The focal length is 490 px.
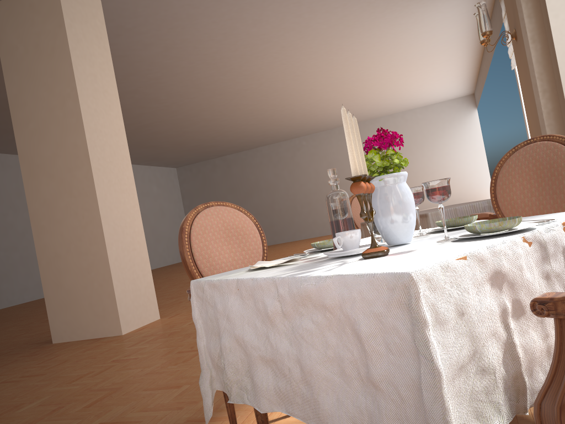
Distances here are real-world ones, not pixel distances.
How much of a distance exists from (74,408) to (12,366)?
6.53 feet

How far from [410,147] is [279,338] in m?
17.8

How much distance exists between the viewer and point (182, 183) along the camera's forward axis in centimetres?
2115

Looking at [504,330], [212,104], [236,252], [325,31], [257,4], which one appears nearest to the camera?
[504,330]

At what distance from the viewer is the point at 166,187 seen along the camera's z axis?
2025 centimetres

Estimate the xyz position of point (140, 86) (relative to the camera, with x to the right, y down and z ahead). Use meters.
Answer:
(-2.84, -2.62, 9.81)

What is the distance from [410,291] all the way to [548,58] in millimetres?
3696

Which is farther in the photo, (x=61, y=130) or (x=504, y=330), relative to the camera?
(x=61, y=130)

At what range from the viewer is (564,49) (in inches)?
137

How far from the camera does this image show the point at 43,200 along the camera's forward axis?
5053 mm

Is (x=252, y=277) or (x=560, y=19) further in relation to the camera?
(x=560, y=19)

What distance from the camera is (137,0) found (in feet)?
21.0

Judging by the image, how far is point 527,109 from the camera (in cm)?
416

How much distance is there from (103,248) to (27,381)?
1557 millimetres

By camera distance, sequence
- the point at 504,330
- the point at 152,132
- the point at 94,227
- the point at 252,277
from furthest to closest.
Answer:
1. the point at 152,132
2. the point at 94,227
3. the point at 252,277
4. the point at 504,330

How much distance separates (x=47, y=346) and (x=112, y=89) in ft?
9.17

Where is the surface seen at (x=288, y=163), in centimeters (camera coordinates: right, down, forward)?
(25, -216, 1952)

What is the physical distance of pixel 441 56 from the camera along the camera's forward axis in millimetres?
11714

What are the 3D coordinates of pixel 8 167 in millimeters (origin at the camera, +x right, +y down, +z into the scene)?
(-7360, -1351, 13118)

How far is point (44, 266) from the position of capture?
16.7 ft

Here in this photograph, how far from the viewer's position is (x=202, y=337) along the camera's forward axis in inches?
52.6

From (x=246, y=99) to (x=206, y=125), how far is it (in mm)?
2392
